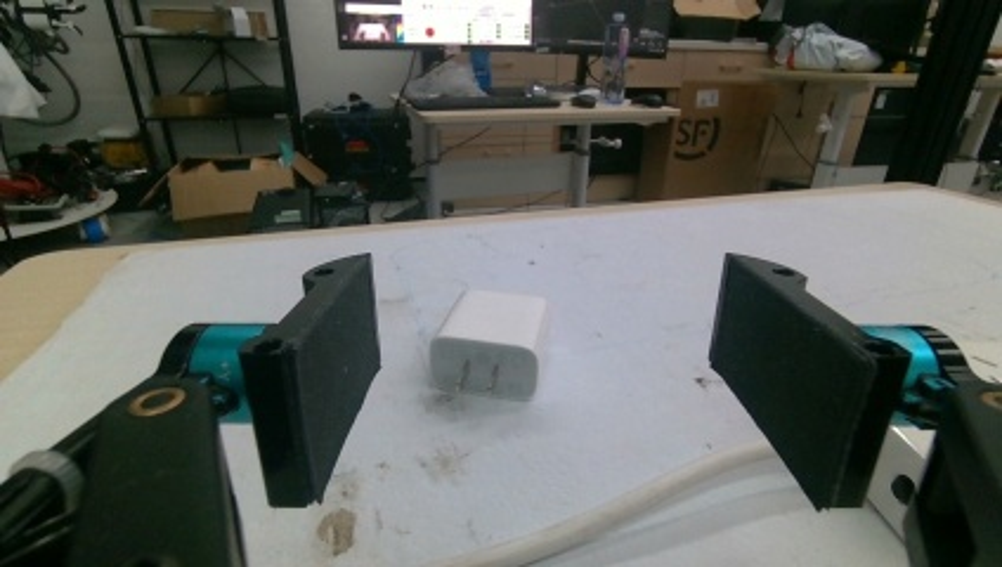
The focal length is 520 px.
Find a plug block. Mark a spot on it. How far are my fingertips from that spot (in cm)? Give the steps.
Where the fingertips would meet: at (545, 317), depth ≈ 11.4 cm
Plug block: at (490, 343), depth ≈ 21.5 cm
Forward = object depth − fingertip depth = 21.5 − 11.4 = 10.1 cm
Right of the fingertips ≈ -1.4 cm
Down from the fingertips ≈ 1.8 cm
Distance = √(forward² + right² + down²) = √(10.1² + (-1.4)² + 1.8²) = 10.4 cm
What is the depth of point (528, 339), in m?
0.22
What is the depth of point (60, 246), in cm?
219.1
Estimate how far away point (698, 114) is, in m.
2.54
